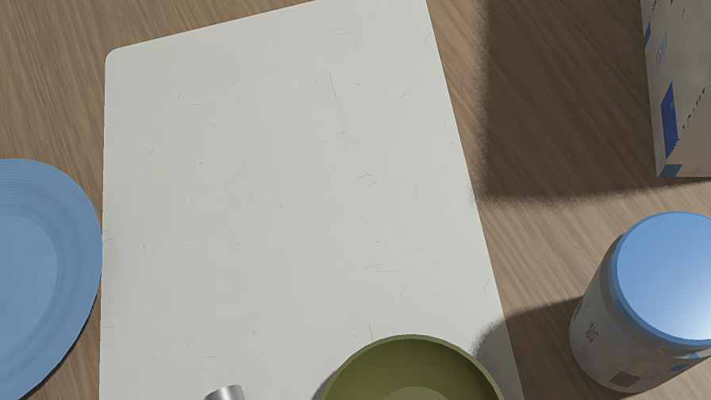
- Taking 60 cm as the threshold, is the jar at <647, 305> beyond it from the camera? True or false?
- False.
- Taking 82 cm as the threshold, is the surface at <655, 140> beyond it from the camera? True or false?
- False.
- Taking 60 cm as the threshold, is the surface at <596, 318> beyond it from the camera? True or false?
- False.
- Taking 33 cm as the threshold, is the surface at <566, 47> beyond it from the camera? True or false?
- True.
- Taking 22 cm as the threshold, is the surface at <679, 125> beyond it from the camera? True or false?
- True.
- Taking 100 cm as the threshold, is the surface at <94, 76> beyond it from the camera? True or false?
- False.
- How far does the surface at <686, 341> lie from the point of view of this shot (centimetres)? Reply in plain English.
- Looks like 29.0 cm.
